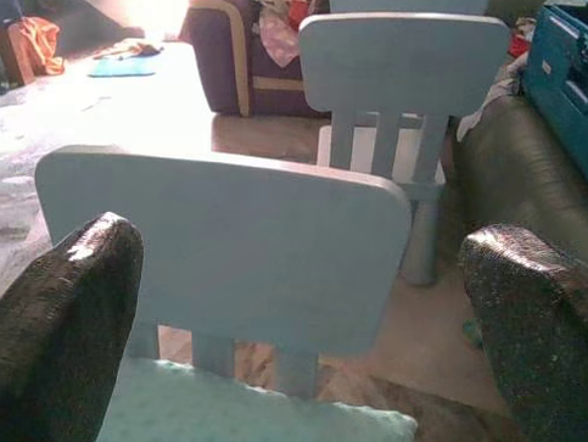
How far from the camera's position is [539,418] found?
0.262ft

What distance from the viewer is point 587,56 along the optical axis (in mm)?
795

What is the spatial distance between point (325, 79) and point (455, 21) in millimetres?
247

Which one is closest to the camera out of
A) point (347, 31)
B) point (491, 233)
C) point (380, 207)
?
point (491, 233)

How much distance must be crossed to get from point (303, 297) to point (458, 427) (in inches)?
24.73

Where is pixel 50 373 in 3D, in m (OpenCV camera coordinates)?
(-0.031, 0.019, 0.062)

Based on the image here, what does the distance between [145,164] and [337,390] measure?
71.1cm

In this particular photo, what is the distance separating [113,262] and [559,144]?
953 mm

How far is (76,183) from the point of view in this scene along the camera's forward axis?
475 millimetres

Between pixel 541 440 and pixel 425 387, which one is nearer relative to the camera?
pixel 541 440

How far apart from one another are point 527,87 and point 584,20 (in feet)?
0.543

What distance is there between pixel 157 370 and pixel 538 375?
473 mm

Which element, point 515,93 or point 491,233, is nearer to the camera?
point 491,233

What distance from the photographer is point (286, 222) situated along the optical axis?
455 mm

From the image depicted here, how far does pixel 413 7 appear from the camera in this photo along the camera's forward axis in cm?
118.1

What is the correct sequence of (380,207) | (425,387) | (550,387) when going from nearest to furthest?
(550,387) → (380,207) → (425,387)

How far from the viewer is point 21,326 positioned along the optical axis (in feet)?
0.201

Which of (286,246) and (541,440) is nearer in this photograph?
(541,440)

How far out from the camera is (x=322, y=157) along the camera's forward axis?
119.8 centimetres

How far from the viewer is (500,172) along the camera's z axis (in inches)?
37.38

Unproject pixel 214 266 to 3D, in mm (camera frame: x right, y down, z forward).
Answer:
(-80, 44, 490)

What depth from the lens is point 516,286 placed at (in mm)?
83

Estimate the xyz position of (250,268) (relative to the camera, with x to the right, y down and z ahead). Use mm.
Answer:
(-44, 45, 483)
